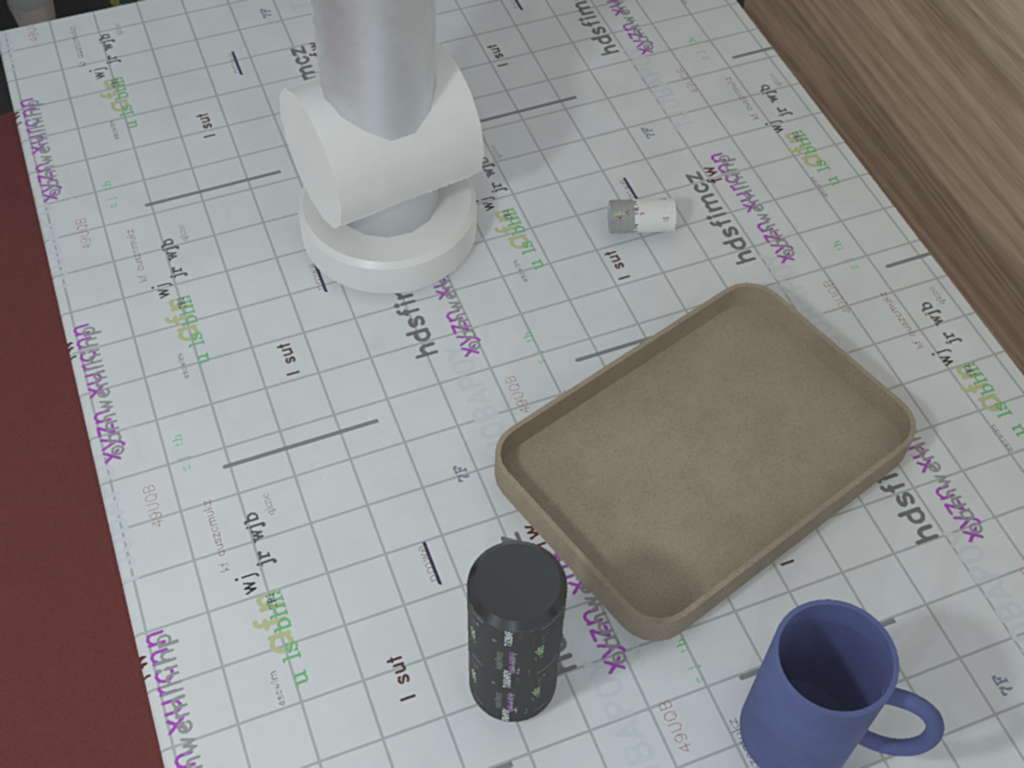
depth reading for the tray seen at [701, 457]: 86.2 centimeters
distance to the spot at [47, 599] minus distance to the mug seen at [831, 677]: 74.1 centimeters
camera range to the battery seen at [641, 215]: 96.6 centimeters
